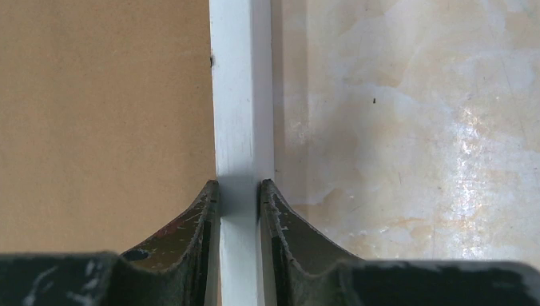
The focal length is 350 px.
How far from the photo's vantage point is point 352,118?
149 mm

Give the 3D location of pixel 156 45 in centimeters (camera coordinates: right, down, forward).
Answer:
(-5.3, -5.1, 15.8)

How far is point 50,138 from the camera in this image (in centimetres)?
18.6

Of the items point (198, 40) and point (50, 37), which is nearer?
point (198, 40)

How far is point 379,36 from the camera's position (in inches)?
5.55

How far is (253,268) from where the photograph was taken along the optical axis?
148 millimetres

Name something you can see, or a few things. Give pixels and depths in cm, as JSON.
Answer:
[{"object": "board", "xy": [57, 99], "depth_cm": 18.1}]

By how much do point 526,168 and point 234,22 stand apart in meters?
0.123

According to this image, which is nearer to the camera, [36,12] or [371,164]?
[371,164]

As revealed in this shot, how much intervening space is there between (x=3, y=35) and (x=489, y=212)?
0.844 feet

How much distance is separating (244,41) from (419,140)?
81 millimetres

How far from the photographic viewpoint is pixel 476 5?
0.129 meters

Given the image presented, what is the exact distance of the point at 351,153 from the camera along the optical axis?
0.152 m

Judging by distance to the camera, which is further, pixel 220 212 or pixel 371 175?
pixel 371 175

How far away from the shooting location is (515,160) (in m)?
0.134

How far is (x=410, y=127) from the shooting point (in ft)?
0.469

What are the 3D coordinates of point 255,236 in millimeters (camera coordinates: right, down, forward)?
(-6, 35, 146)

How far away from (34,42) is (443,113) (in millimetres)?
206
